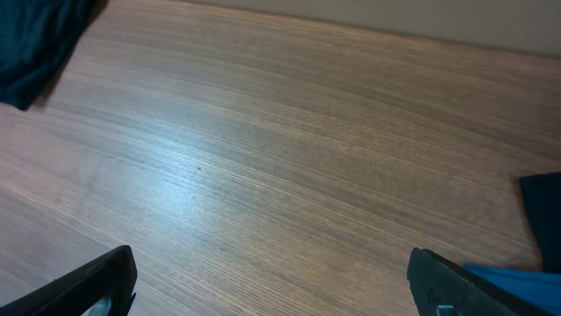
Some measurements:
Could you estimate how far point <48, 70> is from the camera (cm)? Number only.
45.7
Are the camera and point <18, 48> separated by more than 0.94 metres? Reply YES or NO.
NO
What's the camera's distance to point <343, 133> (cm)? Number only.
33.8
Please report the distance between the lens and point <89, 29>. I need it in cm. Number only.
49.3
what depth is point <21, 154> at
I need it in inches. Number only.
16.8
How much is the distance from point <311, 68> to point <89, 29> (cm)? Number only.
40.5
